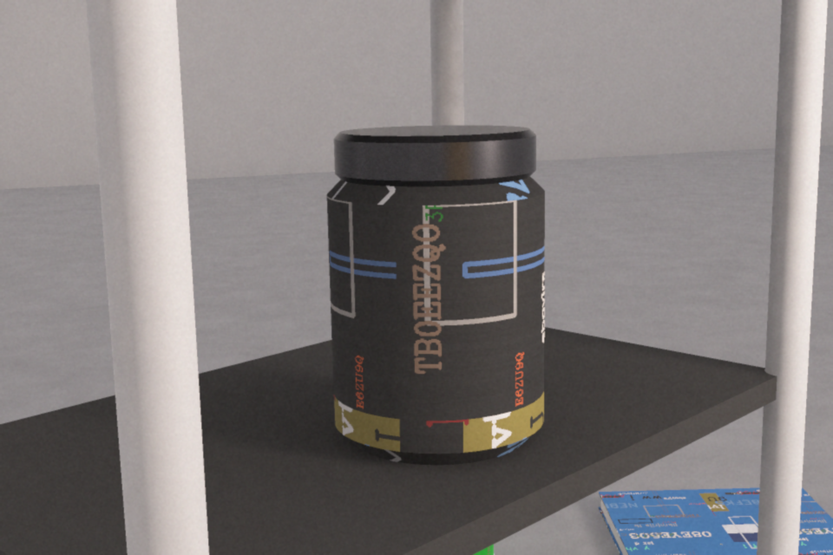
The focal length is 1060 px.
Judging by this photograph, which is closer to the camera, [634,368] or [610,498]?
[634,368]

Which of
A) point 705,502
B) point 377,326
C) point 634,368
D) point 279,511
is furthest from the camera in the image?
point 705,502

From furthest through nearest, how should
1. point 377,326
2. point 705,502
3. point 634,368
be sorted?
point 705,502
point 634,368
point 377,326

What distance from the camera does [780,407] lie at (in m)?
0.422

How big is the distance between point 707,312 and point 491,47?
2298mm

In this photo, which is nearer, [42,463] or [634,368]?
[42,463]

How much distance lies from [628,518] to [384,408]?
1.366 ft

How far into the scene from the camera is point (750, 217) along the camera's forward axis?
2167 millimetres

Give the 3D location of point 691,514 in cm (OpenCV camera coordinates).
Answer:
(18.1, 15.7, 70.1)

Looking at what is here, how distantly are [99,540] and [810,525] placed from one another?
52.9cm

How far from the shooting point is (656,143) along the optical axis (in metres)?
3.779

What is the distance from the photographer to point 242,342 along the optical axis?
1.224 meters

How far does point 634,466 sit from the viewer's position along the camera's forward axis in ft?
1.146

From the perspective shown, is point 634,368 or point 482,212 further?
point 634,368

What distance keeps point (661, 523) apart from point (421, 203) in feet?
1.468

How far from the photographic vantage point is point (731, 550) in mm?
648

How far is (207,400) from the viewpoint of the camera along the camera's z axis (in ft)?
1.324

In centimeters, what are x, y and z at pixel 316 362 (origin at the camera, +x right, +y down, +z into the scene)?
(-4.3, 3.6, 45.3)

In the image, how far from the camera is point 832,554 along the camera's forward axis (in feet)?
2.100

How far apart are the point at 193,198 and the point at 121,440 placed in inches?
100.43

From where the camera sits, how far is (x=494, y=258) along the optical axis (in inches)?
12.51

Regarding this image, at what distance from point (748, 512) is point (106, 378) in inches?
26.18

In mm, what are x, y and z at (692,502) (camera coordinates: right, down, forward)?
(188, 153, 721)
